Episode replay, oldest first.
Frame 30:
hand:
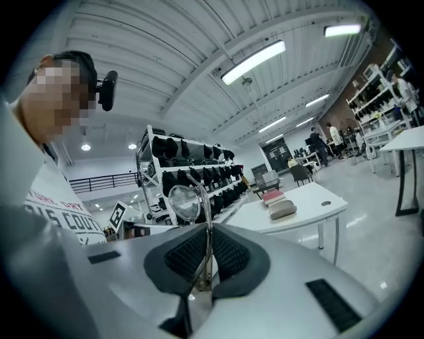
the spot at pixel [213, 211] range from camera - 3.8 feet
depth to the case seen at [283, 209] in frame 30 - 1.6 feet
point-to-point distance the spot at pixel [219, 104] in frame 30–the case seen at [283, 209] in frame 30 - 8.7 feet
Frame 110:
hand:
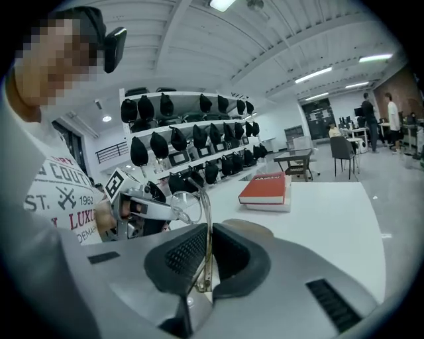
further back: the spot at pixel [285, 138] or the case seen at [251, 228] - the spot at pixel [285, 138]
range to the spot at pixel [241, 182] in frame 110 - 2.4 feet
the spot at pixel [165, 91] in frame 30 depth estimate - 4.6 feet
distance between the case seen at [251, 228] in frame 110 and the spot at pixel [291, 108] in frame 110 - 17.9 feet
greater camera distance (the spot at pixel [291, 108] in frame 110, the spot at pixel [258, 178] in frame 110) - the spot at pixel [291, 108] in frame 110
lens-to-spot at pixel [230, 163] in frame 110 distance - 3.9 feet
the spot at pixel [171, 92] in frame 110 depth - 2.9 feet
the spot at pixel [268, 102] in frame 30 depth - 7.6 feet
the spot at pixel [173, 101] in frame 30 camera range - 5.0 feet
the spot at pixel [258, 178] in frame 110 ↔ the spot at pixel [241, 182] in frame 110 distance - 0.8 feet
